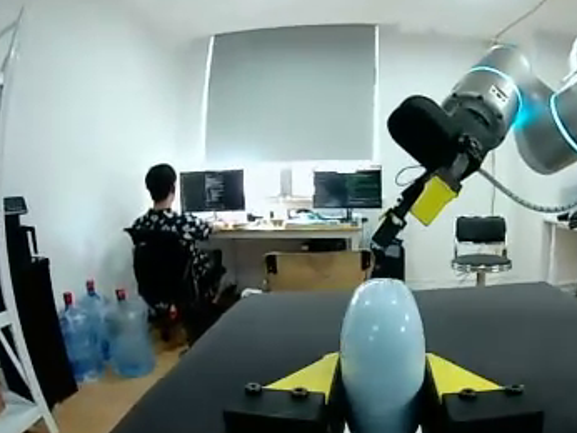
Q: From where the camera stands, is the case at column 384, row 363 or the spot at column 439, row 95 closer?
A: the case at column 384, row 363
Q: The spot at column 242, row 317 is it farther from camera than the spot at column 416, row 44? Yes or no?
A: no
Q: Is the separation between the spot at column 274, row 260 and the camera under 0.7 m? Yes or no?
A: no
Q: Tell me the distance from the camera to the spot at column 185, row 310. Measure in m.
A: 2.16 m
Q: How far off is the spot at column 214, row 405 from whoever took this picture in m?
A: 0.33 m
